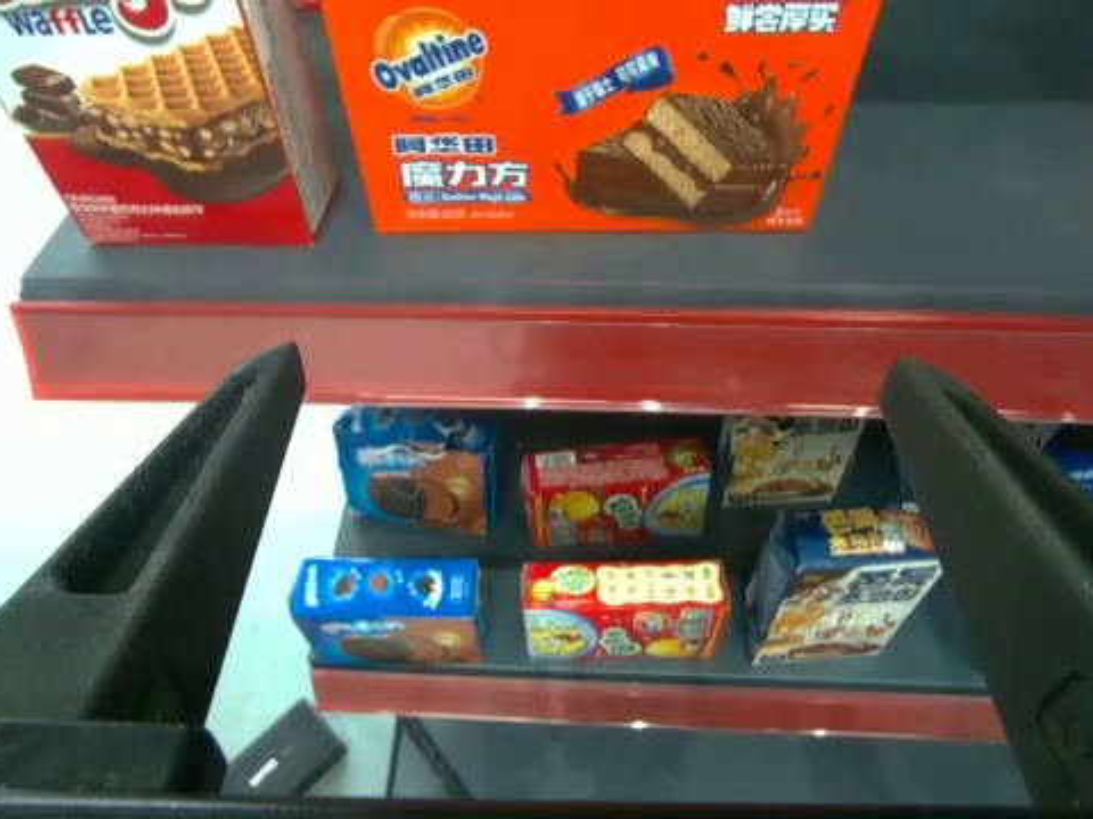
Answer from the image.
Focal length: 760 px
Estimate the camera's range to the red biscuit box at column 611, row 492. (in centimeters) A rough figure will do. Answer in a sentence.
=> The depth of the red biscuit box at column 611, row 492 is 59 cm.
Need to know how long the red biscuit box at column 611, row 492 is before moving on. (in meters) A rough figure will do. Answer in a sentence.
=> At full length, the red biscuit box at column 611, row 492 measures close to 0.14 m.
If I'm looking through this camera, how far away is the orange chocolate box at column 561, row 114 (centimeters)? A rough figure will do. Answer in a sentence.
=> From where the picture was taken, the orange chocolate box at column 561, row 114 is about 25 cm away.
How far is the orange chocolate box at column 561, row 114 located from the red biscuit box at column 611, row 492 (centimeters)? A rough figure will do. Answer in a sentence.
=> Measured in 3D, the distance from the orange chocolate box at column 561, row 114 to the red biscuit box at column 611, row 492 is 37 cm.
